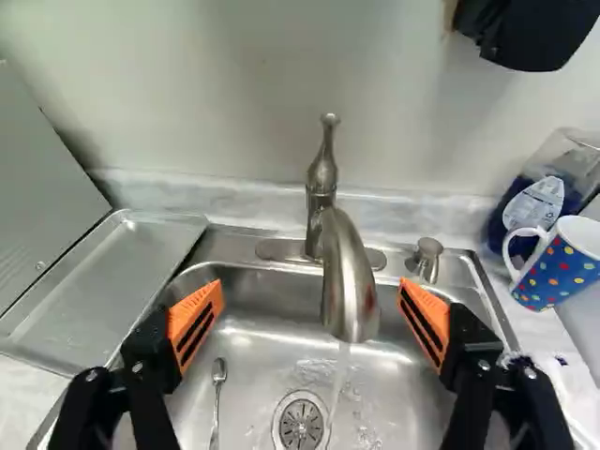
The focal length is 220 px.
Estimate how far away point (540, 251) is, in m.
0.317
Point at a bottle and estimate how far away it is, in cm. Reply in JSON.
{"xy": [537, 202], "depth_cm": 32.5}
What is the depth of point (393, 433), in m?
0.416
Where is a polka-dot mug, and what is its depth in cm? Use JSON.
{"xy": [562, 267], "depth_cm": 29.3}
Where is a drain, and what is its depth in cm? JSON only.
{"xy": [302, 424], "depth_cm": 43.6}
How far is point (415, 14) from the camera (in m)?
0.264
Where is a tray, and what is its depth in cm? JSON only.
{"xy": [93, 291], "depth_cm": 39.4}
